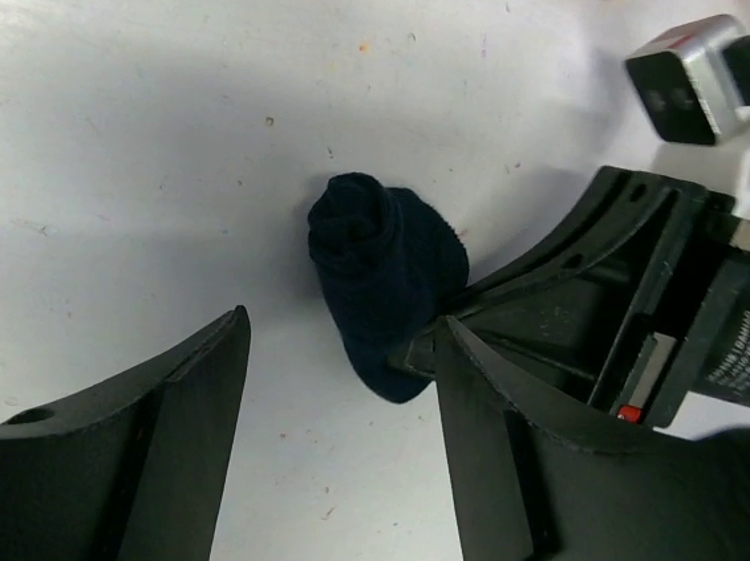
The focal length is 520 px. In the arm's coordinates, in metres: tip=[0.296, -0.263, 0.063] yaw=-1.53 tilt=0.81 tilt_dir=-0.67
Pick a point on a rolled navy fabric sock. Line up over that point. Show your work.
Rolled navy fabric sock: pixel (382, 279)
Where the gripper would land: (266, 276)
Error right in the image ~ 0.027 m
Error up in the image ~ 0.004 m
Image right, in the arm's axes = (cos(yaw), sin(yaw)) = (cos(-1.53), sin(-1.53)) = (0.041, -0.999)
Image up, in the arm's axes = (-sin(yaw), cos(yaw)) = (0.999, 0.041)
Move = error right * image right + error up * image up = 0.027 * (0.041, -0.999) + 0.004 * (0.999, 0.041) = (0.005, -0.027) m
Goal = tip + move = (0.296, -0.263) + (0.005, -0.027) = (0.301, -0.290) m
Distance to move = sqrt(0.005**2 + (-0.027)**2) = 0.027 m
Lined up to begin with (within 0.02 m)? 0.027 >= 0.02, so no
